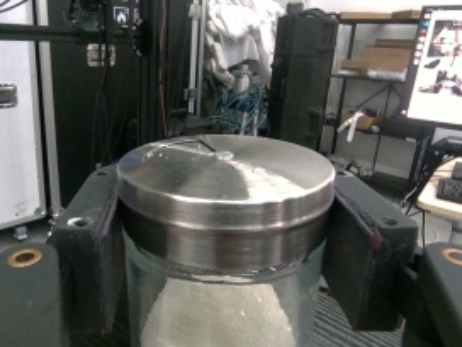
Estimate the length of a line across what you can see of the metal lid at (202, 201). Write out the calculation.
Real span ≈ 4.5 cm
Edges: (123, 201), (332, 201)
Span in pixels = 332 - 123 = 209 px
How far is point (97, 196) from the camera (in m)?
0.085
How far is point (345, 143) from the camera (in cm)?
297.2
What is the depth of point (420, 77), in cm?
116.1
